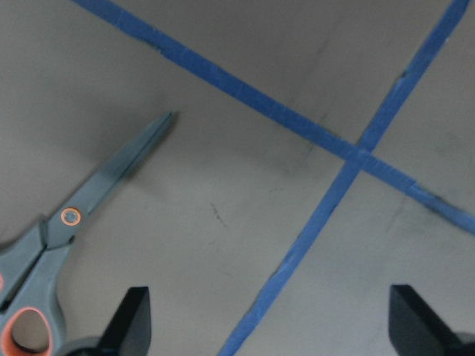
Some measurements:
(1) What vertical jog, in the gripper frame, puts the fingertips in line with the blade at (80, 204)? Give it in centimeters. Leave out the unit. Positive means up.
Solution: 2.3
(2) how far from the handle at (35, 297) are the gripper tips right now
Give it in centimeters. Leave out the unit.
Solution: 14.9
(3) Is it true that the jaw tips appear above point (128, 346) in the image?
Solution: yes
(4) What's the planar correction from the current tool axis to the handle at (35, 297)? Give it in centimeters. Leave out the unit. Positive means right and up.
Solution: -13.0, -3.3
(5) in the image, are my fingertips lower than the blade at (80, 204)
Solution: yes
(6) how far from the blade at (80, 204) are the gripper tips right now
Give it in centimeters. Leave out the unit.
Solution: 12.2
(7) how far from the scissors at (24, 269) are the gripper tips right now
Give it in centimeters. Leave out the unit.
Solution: 14.9
